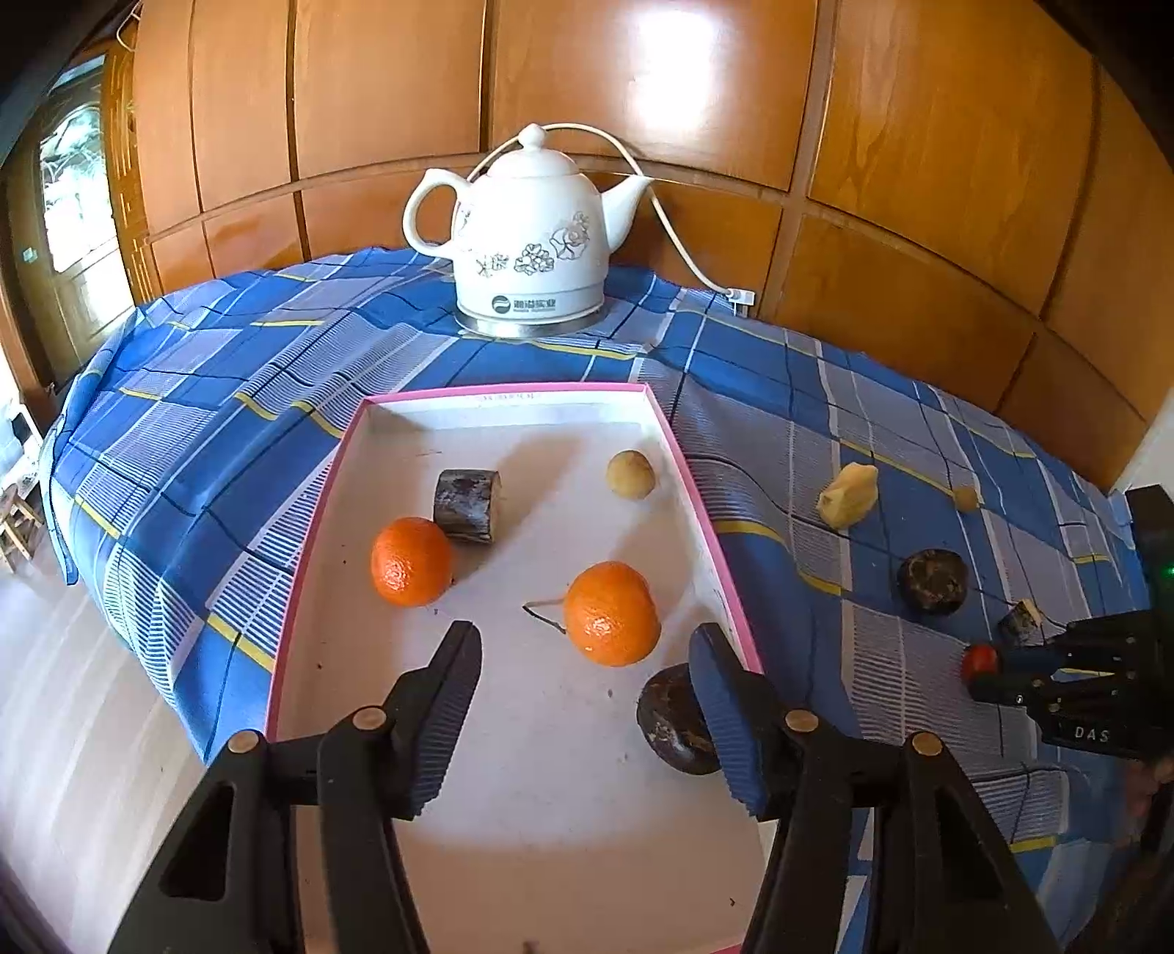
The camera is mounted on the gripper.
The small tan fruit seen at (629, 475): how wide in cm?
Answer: To grasp the small tan fruit seen at (629, 475), the gripper must open about 2.6 centimeters.
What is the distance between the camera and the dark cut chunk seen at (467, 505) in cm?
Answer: From where the picture was taken, the dark cut chunk seen at (467, 505) is about 20.0 centimeters away.
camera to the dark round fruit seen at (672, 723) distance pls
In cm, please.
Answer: The z-distance from the camera to the dark round fruit seen at (672, 723) is 14.4 centimeters.
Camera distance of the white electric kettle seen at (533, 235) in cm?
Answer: The camera sees the white electric kettle seen at (533, 235) at a depth of 31.9 centimeters.
